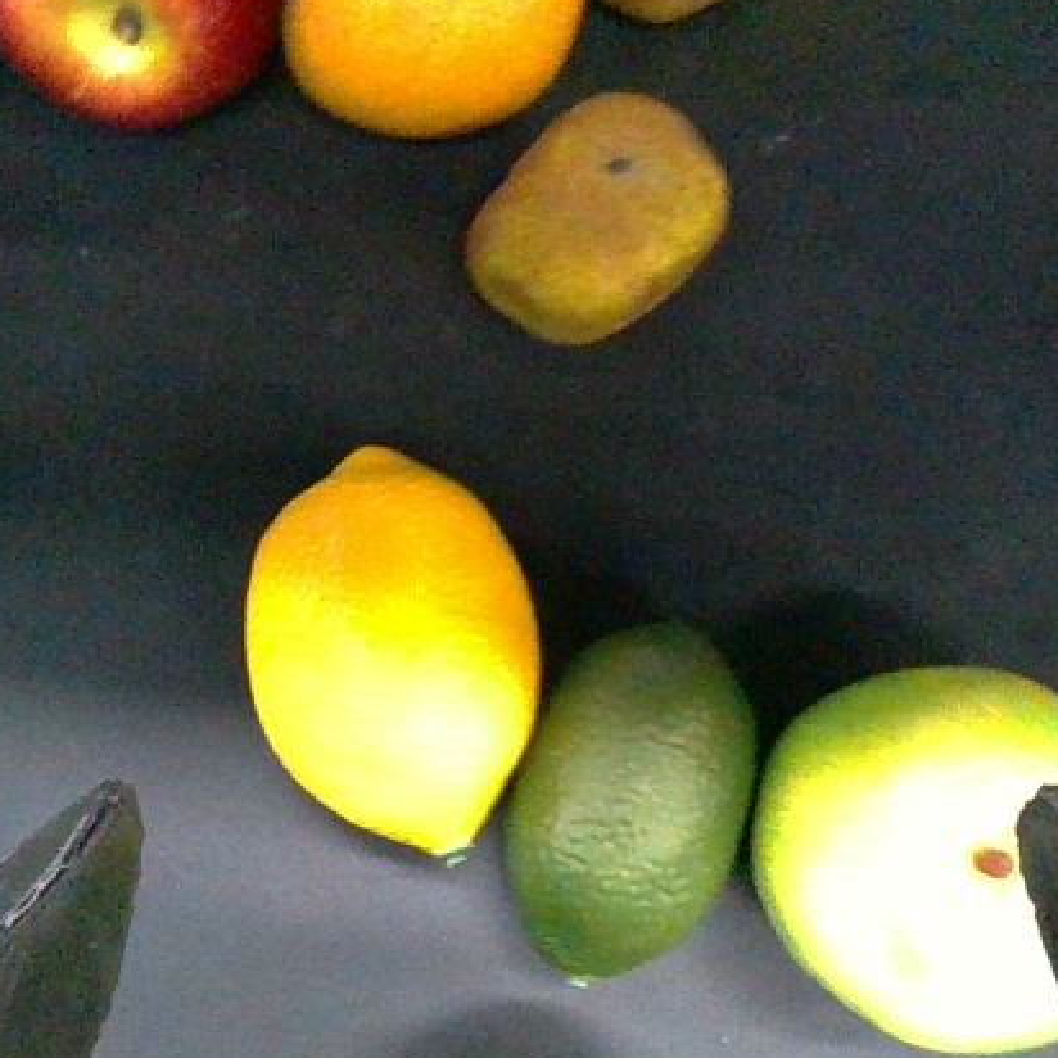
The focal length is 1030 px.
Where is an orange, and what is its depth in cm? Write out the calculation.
Position in the image: (417, 52)
Opposite edges: (286, 51), (568, 51)
Size in pixels = 568 - 286 = 282 px
Real size ≈ 7.5 cm
Depth = focal length · real size / size in pixels = 1030 · 7.5 / 282 = 27.4 cm
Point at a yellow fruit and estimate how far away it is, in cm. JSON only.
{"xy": [394, 633], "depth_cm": 20.4}
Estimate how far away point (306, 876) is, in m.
0.247
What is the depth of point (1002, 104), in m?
0.326
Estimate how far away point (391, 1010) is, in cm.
24.1
